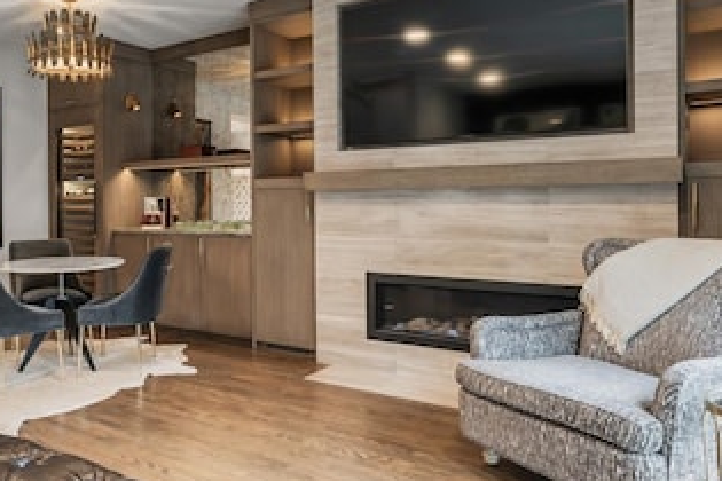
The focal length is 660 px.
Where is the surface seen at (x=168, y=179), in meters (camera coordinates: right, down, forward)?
(-1.93, -0.60, 6.29)

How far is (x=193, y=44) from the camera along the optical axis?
600cm

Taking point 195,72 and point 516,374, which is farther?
point 195,72

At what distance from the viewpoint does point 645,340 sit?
2972mm

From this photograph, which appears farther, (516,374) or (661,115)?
(661,115)

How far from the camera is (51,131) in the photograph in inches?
240

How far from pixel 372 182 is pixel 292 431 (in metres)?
1.75

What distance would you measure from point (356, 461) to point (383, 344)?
1550mm

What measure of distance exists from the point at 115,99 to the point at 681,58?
14.7 feet

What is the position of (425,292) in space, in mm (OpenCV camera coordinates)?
(371, 334, 4434)

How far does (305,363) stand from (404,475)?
76.1 inches

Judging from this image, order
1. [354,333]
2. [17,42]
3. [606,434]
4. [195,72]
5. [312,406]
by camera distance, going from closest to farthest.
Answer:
[606,434] < [312,406] < [354,333] < [17,42] < [195,72]

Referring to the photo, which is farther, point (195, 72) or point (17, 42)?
point (195, 72)

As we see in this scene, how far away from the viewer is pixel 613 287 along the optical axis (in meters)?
3.05

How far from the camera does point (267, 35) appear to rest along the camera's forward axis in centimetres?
507

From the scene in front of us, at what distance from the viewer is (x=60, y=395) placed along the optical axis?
11.8 ft

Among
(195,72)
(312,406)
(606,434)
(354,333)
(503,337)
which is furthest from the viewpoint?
(195,72)

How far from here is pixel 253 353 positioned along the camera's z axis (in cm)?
491

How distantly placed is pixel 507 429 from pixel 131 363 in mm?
2733

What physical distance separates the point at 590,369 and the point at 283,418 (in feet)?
4.90

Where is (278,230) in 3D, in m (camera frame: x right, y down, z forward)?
(-0.65, -0.08, 4.96)

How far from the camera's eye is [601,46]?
12.5 feet

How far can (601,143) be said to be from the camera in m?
3.83
